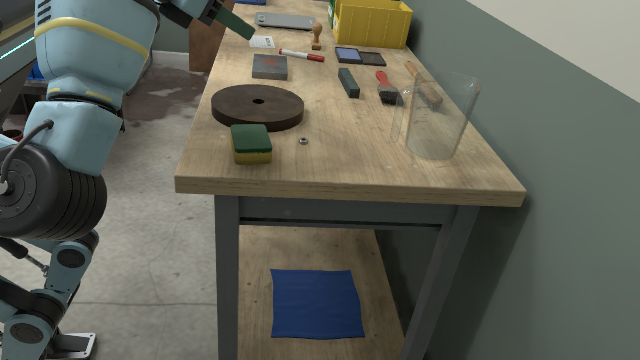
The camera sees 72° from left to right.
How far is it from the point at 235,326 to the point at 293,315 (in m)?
0.317

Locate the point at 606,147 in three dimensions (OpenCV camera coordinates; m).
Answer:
(0.417, -0.047, 0.645)

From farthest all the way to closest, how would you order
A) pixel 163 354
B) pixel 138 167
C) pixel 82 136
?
pixel 138 167, pixel 163 354, pixel 82 136

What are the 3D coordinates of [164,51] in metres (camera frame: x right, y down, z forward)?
(-1.243, -1.027, 3.545)

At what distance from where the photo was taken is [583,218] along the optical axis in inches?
26.95

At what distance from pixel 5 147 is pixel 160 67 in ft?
10.907

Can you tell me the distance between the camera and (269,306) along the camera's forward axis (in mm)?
1318

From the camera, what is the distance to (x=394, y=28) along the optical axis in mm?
1441

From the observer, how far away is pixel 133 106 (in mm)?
2883

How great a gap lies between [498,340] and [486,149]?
0.393 m

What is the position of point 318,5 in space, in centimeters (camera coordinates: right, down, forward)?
(-0.7, -76.0, 193.0)

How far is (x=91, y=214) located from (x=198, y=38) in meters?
3.226

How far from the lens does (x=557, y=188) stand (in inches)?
29.45

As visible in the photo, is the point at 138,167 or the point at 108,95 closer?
the point at 108,95

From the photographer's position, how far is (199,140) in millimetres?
823

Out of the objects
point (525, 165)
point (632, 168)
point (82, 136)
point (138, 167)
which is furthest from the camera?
point (138, 167)

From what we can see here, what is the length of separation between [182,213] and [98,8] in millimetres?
1651

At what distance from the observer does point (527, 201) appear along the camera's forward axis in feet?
2.726

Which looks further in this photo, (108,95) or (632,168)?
(632,168)

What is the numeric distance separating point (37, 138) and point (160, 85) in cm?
296.6

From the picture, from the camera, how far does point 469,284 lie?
104.4 cm

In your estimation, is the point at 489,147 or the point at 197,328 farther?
the point at 197,328

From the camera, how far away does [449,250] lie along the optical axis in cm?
93.0
